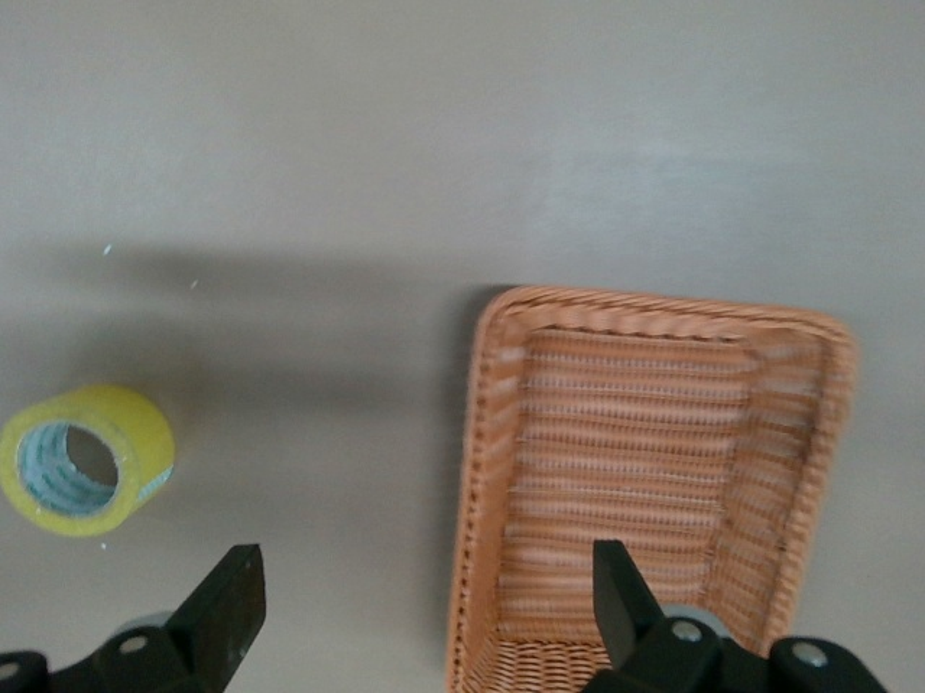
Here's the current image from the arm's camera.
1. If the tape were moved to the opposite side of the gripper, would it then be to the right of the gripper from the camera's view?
Yes
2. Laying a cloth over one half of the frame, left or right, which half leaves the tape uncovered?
Right
